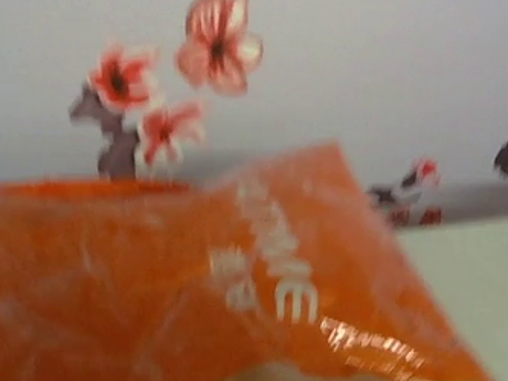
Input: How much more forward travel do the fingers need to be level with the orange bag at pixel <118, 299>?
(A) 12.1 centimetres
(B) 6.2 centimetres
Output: B
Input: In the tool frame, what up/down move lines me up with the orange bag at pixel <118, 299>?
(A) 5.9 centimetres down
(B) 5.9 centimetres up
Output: A
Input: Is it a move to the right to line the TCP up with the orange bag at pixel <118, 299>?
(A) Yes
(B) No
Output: B
